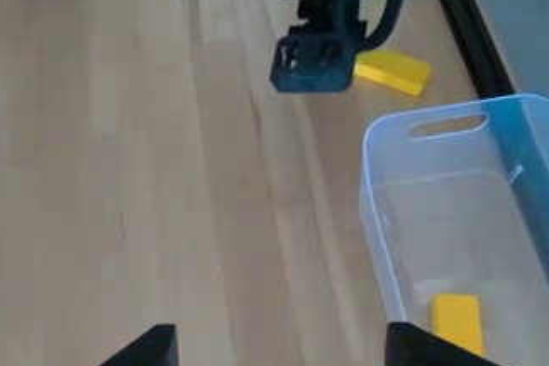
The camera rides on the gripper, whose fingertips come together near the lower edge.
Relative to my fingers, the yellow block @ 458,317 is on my right.
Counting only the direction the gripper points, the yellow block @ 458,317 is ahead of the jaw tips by 0.249 m.
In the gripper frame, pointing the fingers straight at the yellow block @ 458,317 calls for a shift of 0.145 m right and 0.117 m down.
